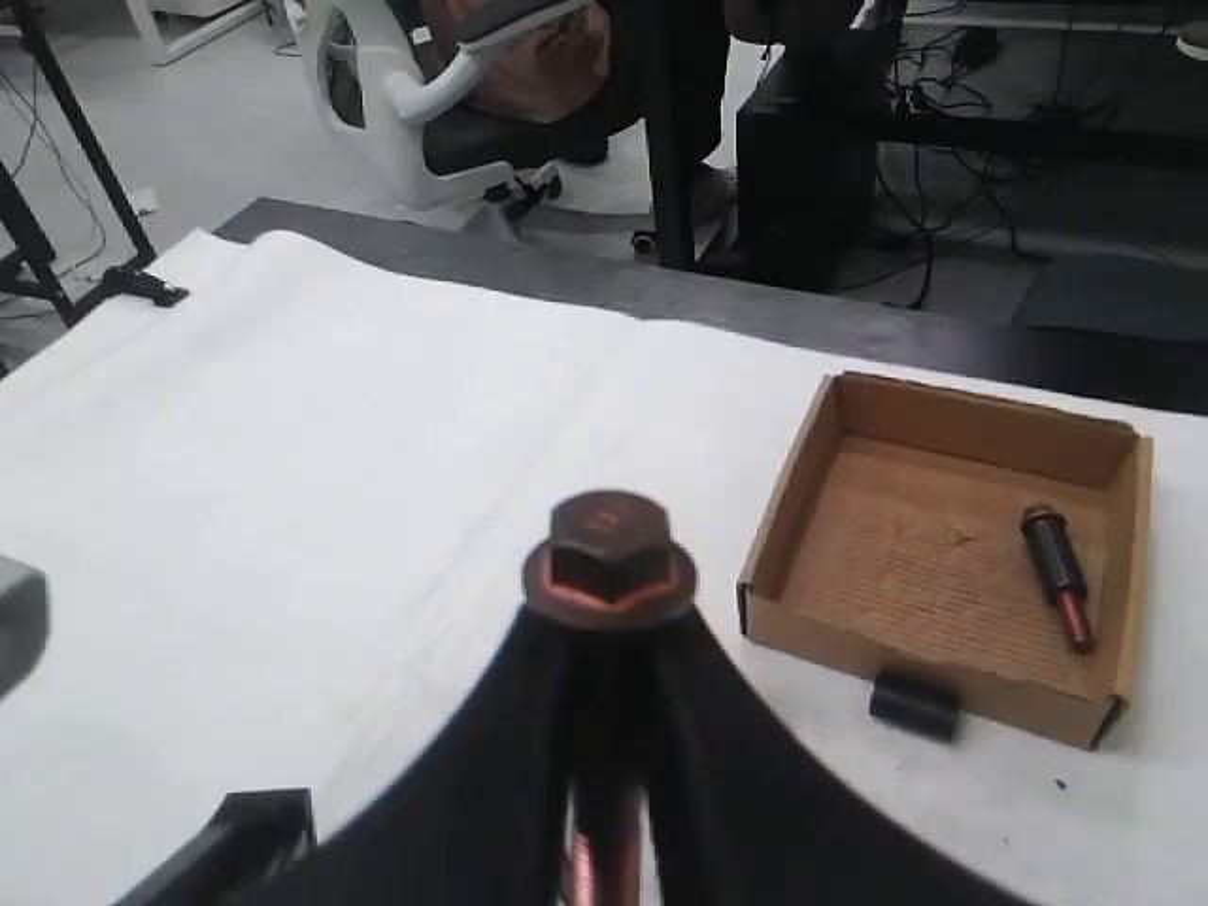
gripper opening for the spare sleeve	2.0 centimetres.
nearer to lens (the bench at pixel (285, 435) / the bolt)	The bolt.
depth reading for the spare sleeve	38.3 centimetres.
